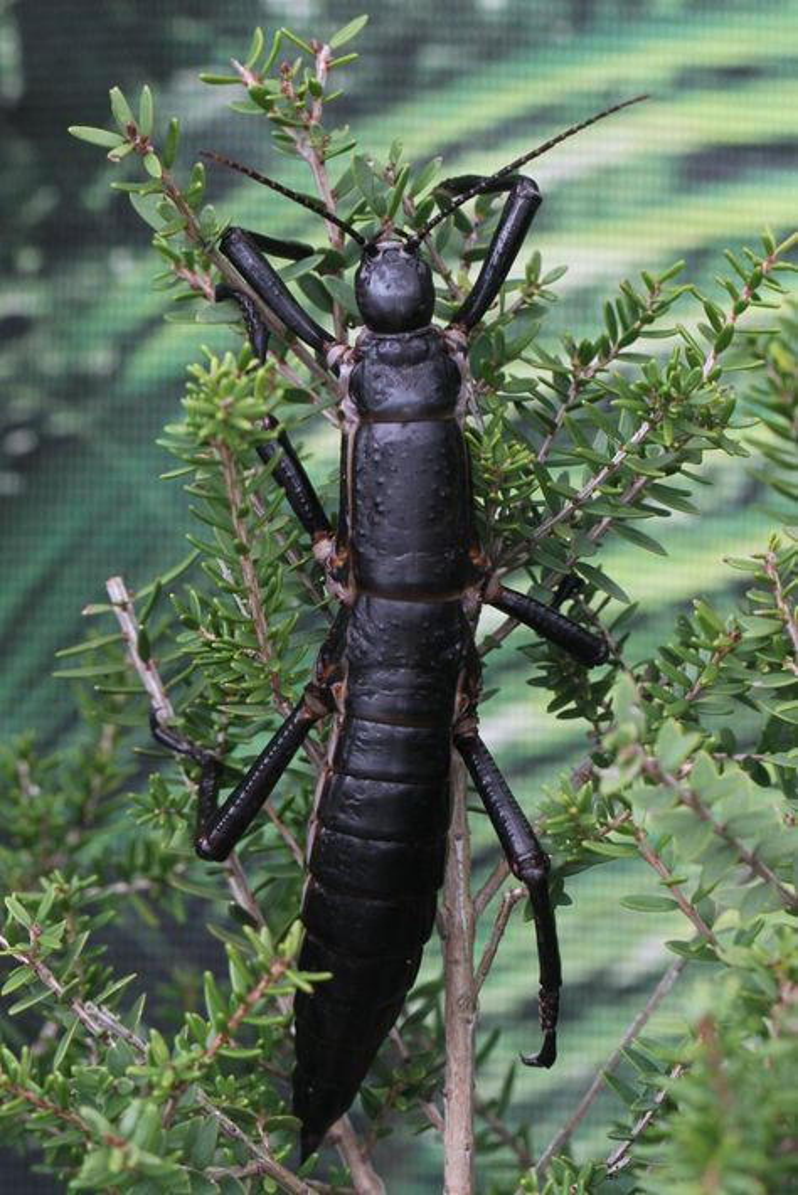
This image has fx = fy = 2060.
A ruler laid along the tree lobster at [389, 645] would read about 13.3 centimetres.
The distance from the camera to the twig at [610, 1066] is 28.9 centimetres.
